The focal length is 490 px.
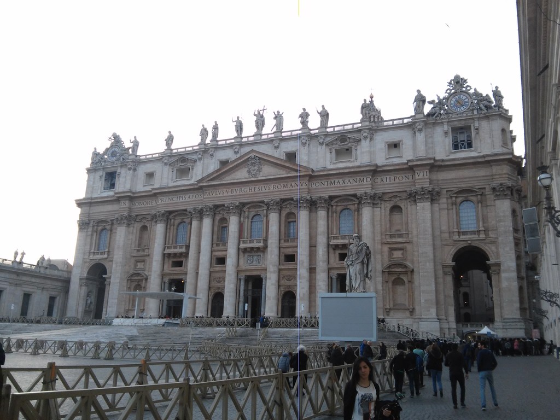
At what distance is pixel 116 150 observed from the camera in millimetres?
59500

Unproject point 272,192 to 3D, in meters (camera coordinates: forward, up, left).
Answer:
(48.28, 1.70, 0.73)

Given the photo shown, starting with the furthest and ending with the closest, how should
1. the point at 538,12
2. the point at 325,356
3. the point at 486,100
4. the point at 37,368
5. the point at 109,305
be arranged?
the point at 109,305
the point at 486,100
the point at 325,356
the point at 538,12
the point at 37,368

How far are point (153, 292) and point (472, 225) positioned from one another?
27.7 m

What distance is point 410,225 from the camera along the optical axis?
143ft

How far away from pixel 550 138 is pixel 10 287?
53.9 meters

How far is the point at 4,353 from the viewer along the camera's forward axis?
10648 millimetres

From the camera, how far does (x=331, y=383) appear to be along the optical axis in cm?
1116

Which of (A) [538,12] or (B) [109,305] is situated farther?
(B) [109,305]

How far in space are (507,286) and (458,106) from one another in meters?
16.8

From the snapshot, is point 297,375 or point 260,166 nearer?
point 297,375

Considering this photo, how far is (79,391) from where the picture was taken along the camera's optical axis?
6.27 meters

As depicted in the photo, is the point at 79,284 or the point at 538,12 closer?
the point at 538,12

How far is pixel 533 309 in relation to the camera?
141 ft

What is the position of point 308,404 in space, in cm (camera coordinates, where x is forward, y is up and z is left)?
(1136, -452, -66)

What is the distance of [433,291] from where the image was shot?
40.7m

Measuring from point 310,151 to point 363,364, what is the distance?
43339mm

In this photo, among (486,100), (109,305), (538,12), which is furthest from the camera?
(109,305)

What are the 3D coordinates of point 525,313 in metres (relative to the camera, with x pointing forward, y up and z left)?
(39.97, -8.44, -20.08)

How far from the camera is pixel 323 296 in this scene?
2055 centimetres

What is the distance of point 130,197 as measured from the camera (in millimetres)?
55188

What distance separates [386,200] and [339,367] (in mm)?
34757

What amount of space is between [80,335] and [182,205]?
60.2 ft
